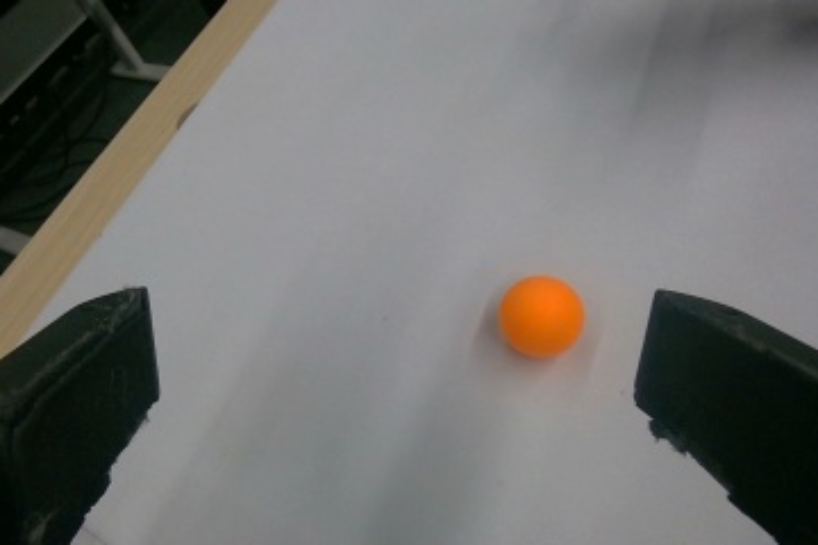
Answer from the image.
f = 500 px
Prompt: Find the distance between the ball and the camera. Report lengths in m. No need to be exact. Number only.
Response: 0.23

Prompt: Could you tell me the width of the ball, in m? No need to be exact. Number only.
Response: 0.04

